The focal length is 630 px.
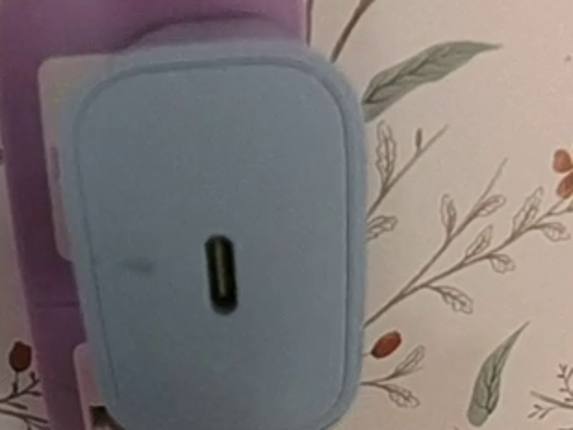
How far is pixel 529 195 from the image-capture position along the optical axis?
141mm

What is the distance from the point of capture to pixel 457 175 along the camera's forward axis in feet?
0.448

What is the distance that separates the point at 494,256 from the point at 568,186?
0.025 m

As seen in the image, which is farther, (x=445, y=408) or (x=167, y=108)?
(x=445, y=408)

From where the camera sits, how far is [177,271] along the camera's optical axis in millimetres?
57

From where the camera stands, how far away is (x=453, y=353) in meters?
0.153

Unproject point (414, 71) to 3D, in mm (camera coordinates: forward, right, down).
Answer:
(128, 27, -30)

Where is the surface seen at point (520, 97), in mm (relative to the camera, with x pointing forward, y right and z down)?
(133, 52, -26)

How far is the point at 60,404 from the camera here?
0.356ft

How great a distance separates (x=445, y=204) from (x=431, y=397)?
0.053m

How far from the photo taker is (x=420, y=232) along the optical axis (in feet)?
0.460

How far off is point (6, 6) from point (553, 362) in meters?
0.154

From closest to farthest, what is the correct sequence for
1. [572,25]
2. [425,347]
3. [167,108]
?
[167,108]
[572,25]
[425,347]

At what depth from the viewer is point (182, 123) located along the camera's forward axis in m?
0.053

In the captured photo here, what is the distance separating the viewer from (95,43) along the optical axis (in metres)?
0.085

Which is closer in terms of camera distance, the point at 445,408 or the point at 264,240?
the point at 264,240

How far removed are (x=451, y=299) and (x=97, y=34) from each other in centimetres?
10.2

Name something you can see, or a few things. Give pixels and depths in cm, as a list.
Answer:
- purple power strip [34,86]: 8.6 cm
- light blue plug [214,271]: 5.8 cm
